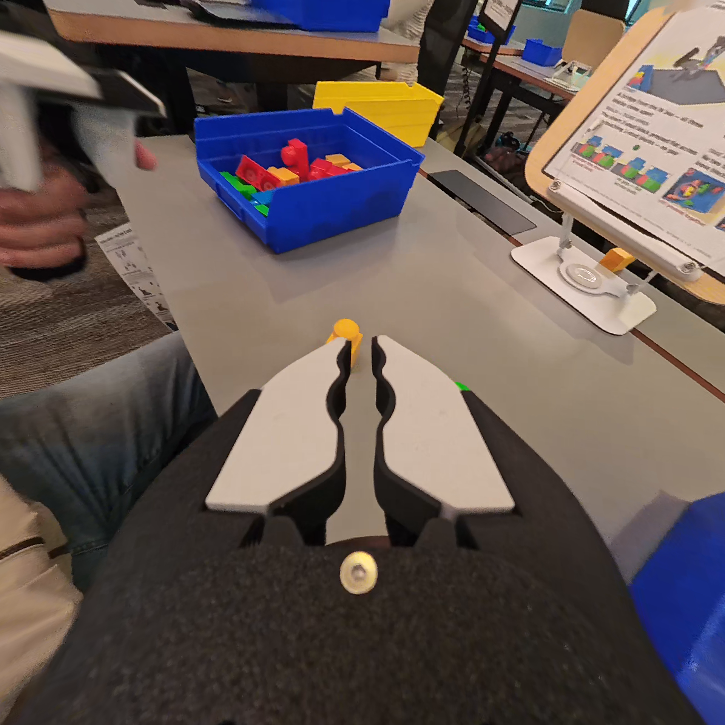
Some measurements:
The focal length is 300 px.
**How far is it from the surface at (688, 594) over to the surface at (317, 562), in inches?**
11.9

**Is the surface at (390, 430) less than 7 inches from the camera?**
Yes.

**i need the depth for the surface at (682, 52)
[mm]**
360

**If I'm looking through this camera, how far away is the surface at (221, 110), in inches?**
88.9

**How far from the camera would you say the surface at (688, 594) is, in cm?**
20.6

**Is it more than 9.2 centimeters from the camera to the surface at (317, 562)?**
No.

